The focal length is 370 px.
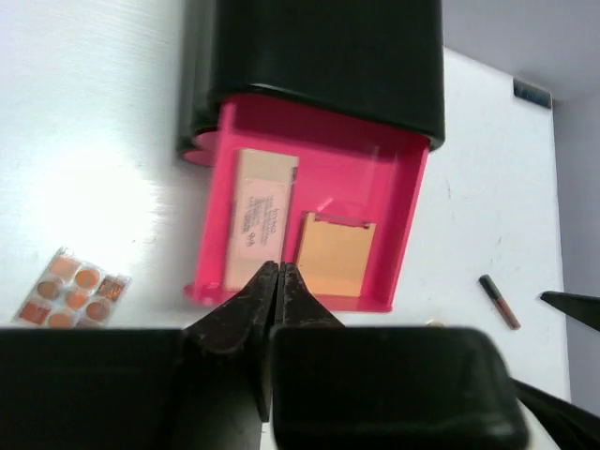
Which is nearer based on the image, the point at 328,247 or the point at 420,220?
the point at 328,247

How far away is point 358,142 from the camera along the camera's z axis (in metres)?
0.300

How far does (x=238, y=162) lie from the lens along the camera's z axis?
0.262m

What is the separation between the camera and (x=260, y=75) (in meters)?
0.219

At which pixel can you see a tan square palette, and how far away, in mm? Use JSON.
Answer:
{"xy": [337, 253], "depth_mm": 307}

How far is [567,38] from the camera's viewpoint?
0.529 metres

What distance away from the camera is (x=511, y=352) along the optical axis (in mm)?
572

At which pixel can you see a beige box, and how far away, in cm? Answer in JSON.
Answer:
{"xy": [257, 217], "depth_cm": 27.3}

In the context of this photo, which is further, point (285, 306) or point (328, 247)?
point (328, 247)

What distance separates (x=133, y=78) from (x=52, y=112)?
8.1cm

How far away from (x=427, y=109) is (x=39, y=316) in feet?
1.173

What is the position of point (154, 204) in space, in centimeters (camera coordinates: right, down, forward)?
(-13.5, -2.3, 35.8)

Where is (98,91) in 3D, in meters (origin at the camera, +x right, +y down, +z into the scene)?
(-0.184, -0.130, 0.345)

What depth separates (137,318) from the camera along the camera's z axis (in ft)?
1.122

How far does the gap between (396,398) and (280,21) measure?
244mm

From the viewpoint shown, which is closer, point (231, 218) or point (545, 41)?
point (231, 218)

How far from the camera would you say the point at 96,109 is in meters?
0.343

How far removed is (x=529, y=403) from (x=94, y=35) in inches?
19.08

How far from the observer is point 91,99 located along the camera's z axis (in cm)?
34.2
